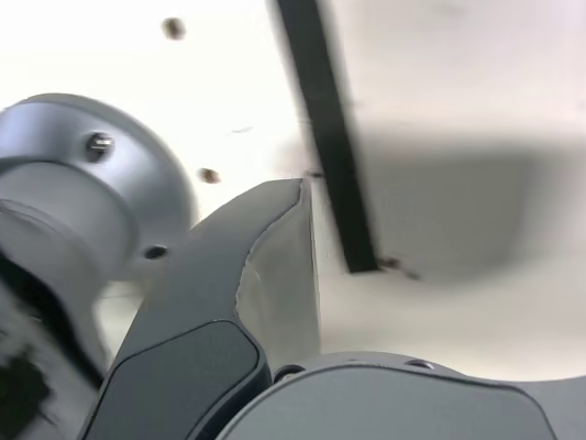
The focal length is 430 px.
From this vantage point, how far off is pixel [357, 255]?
Roughly 22.7 centimetres.
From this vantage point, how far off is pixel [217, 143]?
Roughly 19.9 centimetres.
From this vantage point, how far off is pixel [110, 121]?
Roughly 19.0 centimetres.
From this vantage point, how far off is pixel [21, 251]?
Roughly 14.8 centimetres.
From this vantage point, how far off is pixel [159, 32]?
Roughly 17.3 centimetres.
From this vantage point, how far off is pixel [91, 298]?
Roughly 17.7 centimetres.
